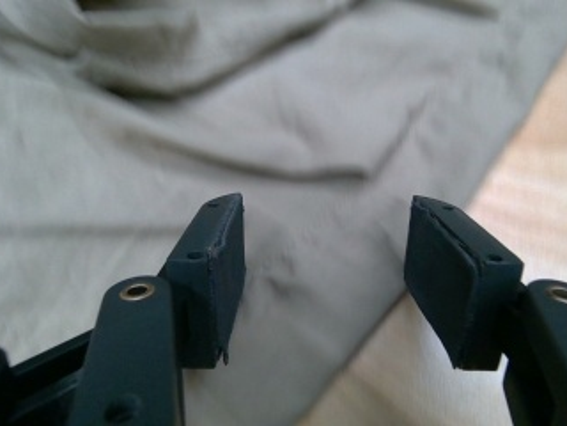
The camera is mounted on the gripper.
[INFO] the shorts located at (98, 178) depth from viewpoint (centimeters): 13
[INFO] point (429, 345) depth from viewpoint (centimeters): 10
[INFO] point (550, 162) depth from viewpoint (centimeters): 13
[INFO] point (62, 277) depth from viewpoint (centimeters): 11
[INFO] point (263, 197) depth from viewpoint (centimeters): 12
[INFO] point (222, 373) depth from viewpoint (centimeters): 9
